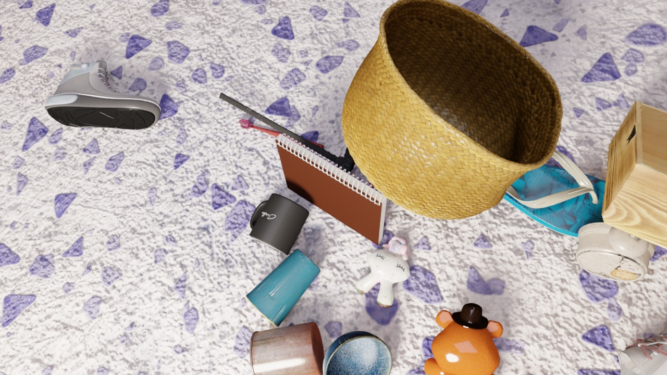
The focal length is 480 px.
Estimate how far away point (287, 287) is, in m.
0.80
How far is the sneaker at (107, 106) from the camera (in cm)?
103.8
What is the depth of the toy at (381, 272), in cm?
82.5
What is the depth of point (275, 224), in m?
0.84
